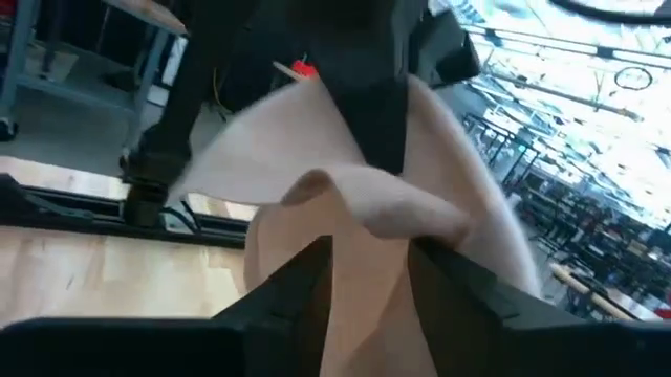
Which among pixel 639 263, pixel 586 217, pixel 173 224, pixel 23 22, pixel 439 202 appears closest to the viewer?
pixel 439 202

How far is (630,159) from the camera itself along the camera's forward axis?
366.0 cm

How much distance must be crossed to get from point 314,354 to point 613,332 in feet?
0.174

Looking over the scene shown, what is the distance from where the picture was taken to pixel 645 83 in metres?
3.581

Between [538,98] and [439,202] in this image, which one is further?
[538,98]

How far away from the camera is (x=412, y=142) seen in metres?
0.134

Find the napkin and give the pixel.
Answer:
(368,243)

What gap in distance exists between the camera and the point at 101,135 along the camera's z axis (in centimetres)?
232.5

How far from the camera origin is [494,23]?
14.873ft

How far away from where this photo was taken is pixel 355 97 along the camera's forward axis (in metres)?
0.142

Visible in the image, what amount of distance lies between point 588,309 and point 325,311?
2.761 meters

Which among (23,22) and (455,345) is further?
(23,22)

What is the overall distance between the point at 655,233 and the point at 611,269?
26.03 inches

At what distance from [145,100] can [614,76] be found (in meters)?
4.646

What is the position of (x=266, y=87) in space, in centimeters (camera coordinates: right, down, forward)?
(-69.6, -101.1, 333.3)

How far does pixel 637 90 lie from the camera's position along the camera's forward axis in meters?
3.612

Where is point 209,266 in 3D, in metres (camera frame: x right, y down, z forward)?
(-0.207, 0.123, 0.545)

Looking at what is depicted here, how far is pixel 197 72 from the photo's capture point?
43.0cm
